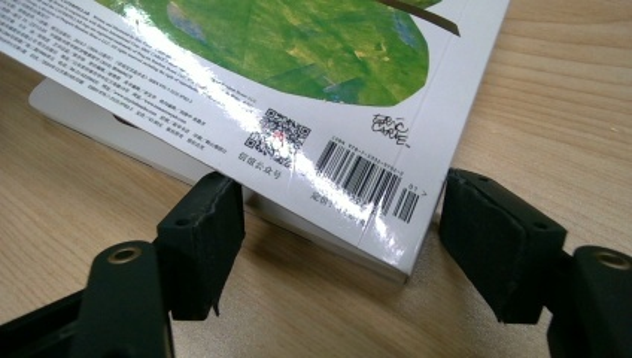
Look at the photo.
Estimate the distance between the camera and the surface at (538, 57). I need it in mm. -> roughly 136 mm
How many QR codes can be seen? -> There is one QR code.
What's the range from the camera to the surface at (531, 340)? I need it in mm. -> roughly 89 mm
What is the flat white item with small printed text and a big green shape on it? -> It is a book, lying with its back cover facing up.
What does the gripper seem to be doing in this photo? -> It seems to be reaching for the corner of a book to grasp it.
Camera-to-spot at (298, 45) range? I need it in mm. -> roughly 110 mm
